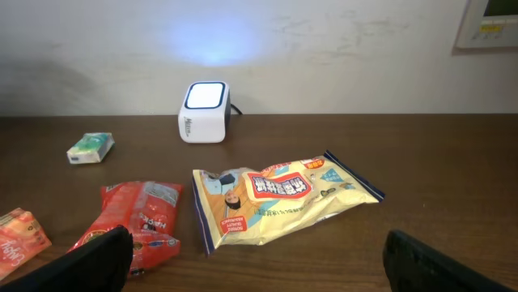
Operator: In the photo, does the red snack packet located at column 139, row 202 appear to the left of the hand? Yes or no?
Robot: yes
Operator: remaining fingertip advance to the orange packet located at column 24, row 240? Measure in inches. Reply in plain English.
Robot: The orange packet located at column 24, row 240 lies ahead of the gripper tips, along the gripper axis, by 5.6 inches.
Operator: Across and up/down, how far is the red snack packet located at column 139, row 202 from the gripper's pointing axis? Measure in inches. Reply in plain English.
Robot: Aligning the claw with the red snack packet located at column 139, row 202 in the gripper's own frame takes 5.4 inches left and 4.6 inches down.
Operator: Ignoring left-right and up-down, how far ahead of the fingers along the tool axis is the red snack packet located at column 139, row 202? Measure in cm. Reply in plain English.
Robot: Ignoring sideways offset, the red snack packet located at column 139, row 202 is ahead of the fingertips along the gripper's axis by 17.8 centimetres.
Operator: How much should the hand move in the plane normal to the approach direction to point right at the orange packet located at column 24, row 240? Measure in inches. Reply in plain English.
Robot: Aligning the claw with the orange packet located at column 24, row 240 in the gripper frame takes 10.0 inches left and 5.6 inches down.
